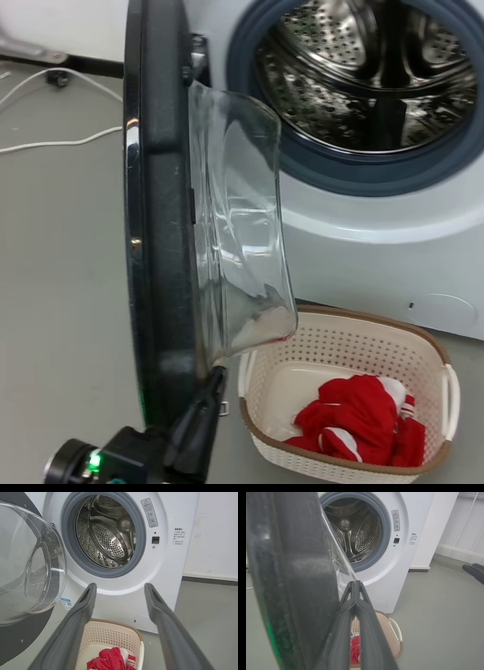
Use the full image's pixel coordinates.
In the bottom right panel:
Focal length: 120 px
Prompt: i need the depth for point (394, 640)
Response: 54.3 centimeters

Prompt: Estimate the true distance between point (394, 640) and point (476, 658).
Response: 48.6 centimeters

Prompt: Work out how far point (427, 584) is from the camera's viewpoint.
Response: 119.5 centimeters

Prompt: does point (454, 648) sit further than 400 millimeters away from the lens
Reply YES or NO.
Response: YES

